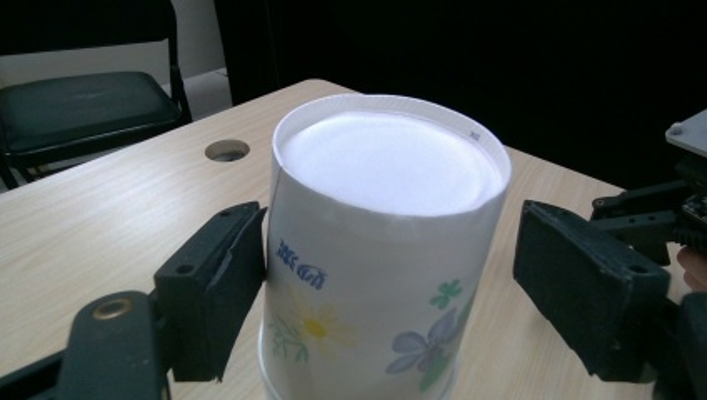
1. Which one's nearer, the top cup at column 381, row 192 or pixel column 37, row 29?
the top cup at column 381, row 192
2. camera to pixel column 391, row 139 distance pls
approx. 95mm
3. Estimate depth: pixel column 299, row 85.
approx. 578mm
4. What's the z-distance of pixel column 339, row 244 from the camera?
approx. 75mm
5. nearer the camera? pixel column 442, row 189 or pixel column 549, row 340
pixel column 442, row 189
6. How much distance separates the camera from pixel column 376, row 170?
approx. 84mm
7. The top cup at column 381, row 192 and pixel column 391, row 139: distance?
approx. 23mm
